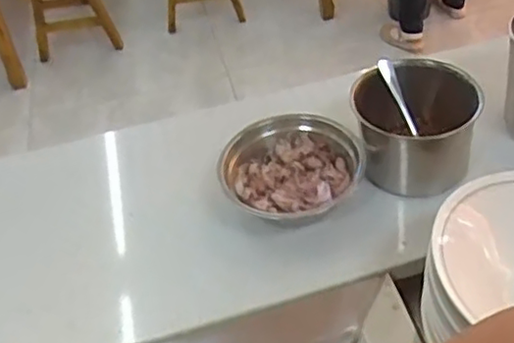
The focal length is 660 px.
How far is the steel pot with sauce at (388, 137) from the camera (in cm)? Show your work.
Opposite edges: (416, 57), (416, 197)
Actual size ≈ 17.5 cm
Size in pixels = 197 - 57 = 140 px
Distance from the camera = focal length * actual size / size in pixels = 660 * 17.5 / 140 = 82.5 cm
